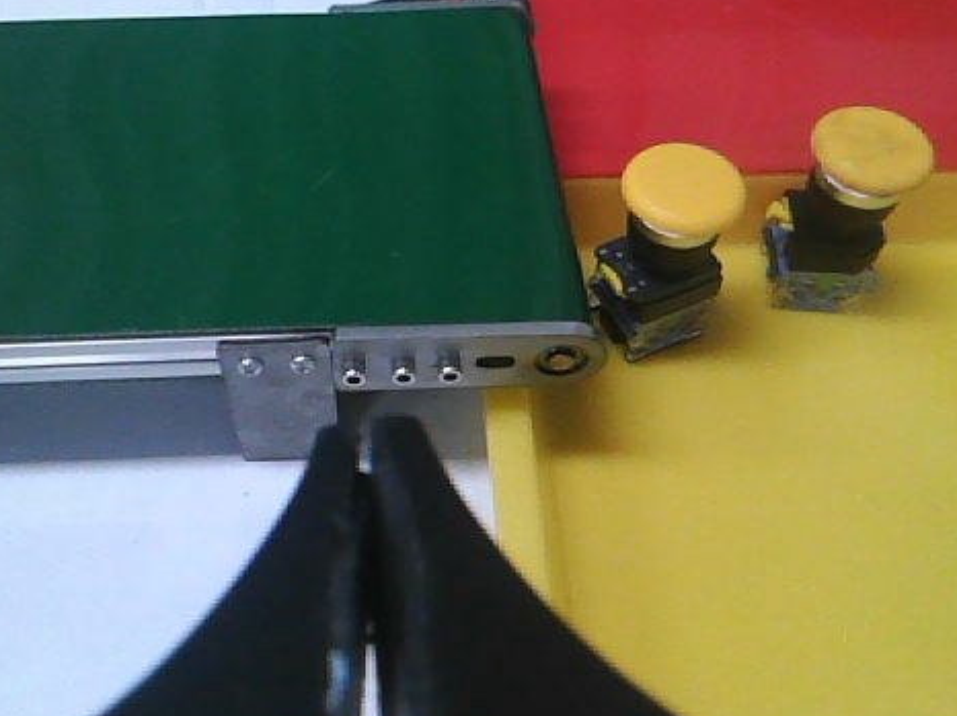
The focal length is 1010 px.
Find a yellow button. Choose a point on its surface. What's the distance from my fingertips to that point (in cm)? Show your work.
Where the fingertips would meet: at (390, 501), depth ≈ 11.7 cm
Yellow button: at (684, 187), depth ≈ 31.8 cm
Ahead = object depth - fingertip depth = 31.8 - 11.7 = 20.1 cm
Right of the fingertips ≈ 9.7 cm
Down from the fingertips ≈ -4.3 cm
Straight-line distance = sqrt(ahead^2 + right^2 + down^2) = sqrt(20.1^2 + 9.7^2 + (-4.3)^2) = 22.7 cm
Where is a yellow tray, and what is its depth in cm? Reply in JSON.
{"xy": [775, 509], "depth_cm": 32.7}
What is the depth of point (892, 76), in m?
0.46
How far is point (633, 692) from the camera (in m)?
0.07
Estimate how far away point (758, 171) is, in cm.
38.5
